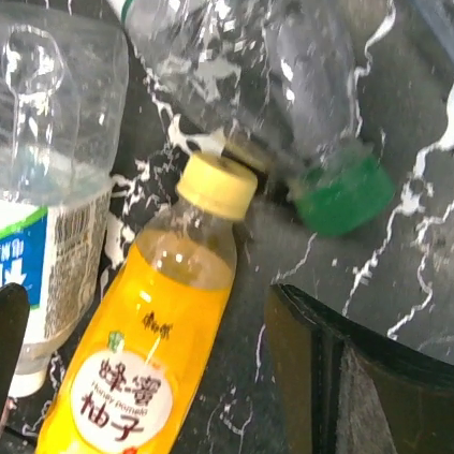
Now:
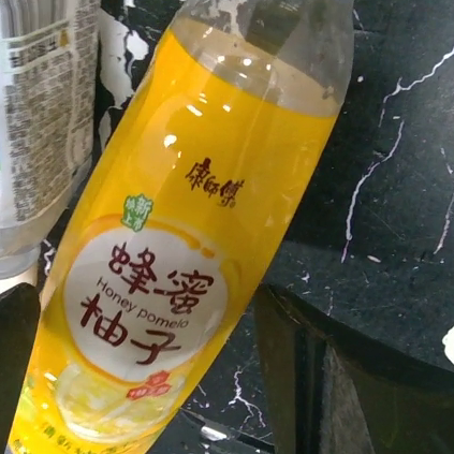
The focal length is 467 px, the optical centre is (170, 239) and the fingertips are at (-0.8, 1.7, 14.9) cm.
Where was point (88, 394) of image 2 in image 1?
out of view
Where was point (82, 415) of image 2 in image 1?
out of view
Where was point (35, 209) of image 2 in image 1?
[55, 331]
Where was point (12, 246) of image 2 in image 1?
[36, 353]
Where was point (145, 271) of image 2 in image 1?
[119, 376]
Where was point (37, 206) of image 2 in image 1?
[56, 330]
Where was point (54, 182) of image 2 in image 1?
[68, 315]
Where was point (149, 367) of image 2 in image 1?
[123, 443]
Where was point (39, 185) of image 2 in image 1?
[60, 317]
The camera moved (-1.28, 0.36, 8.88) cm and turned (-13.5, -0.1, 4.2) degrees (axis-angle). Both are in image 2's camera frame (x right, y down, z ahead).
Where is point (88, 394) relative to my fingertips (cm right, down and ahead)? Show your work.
Match in image 1: out of view, so can't triangulate
Depth: about 14.8 cm
Right of the camera = (x - centre x) * depth / focal length = (88 - 170) * 14.8 / 467 = -2.6 cm
Down from the camera = (y - centre y) * depth / focal length = (394 - 239) * 14.8 / 467 = 4.9 cm
Offset = (right, down, depth) - fingertips = (-2.6, 4.9, 14.8) - (-0.8, 1.7, 14.9) = (-1.8, 3.2, -0.1) cm
Between the fingers? no
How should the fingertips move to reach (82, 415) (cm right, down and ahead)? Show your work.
Match in image 1: out of view, so can't triangulate
Depth: about 15.4 cm
Right of the camera = (x - centre x) * depth / focal length = (82 - 170) * 15.4 / 467 = -2.9 cm
Down from the camera = (y - centre y) * depth / focal length = (415 - 239) * 15.4 / 467 = 5.8 cm
Offset = (right, down, depth) - fingertips = (-2.9, 5.8, 15.4) - (-0.8, 1.7, 14.9) = (-2.1, 4.1, 0.5) cm
Between the fingers? no
